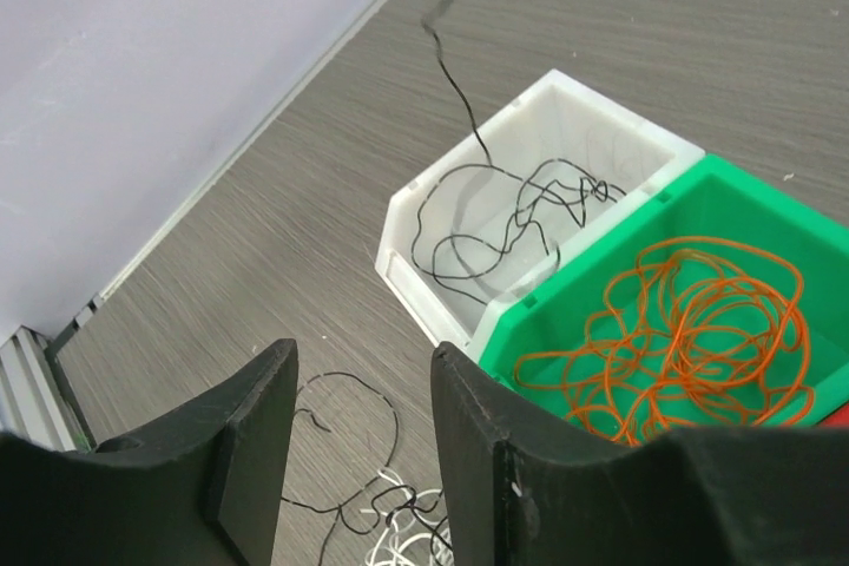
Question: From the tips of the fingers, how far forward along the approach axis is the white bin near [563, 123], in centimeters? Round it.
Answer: 23 cm

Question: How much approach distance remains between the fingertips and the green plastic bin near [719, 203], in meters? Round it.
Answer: 0.12 m

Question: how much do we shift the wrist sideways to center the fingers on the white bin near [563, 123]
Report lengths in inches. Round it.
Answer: right 5 in

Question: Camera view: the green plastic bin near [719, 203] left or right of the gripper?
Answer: right

